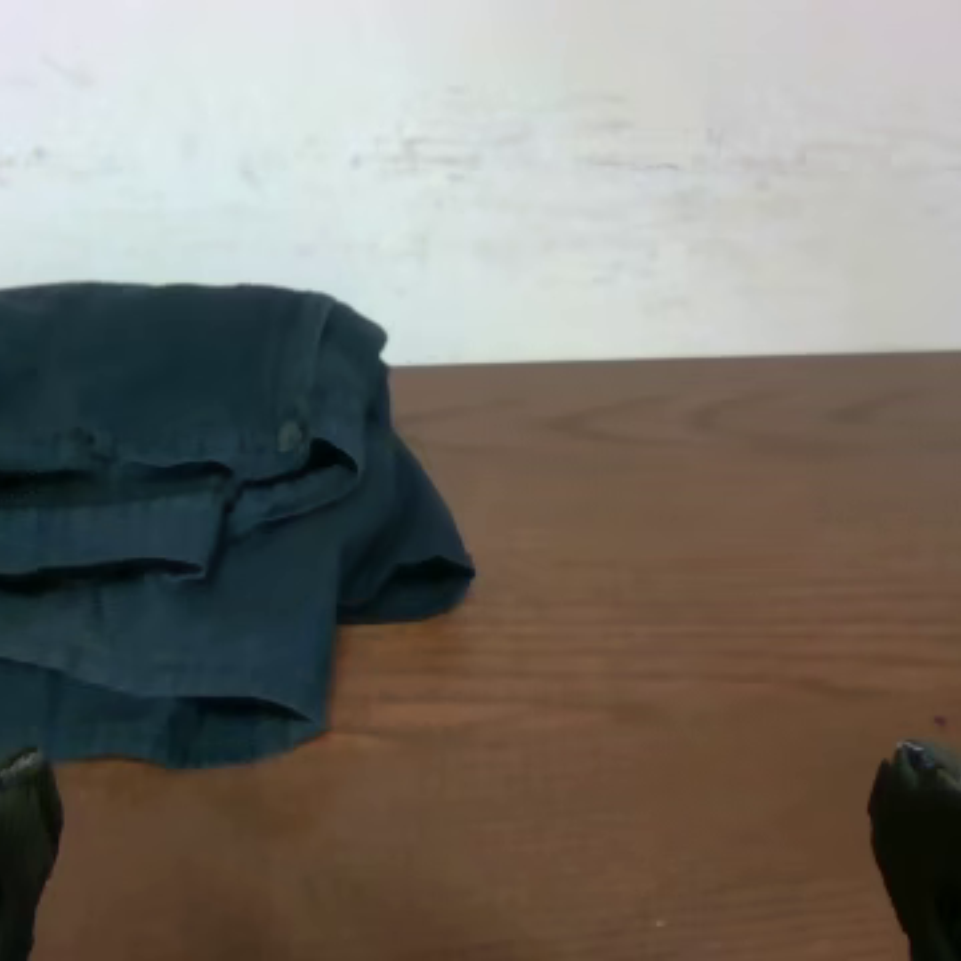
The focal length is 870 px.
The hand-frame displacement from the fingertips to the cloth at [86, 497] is 0.16 m to the left, 0.09 m down and 0.25 m forward.
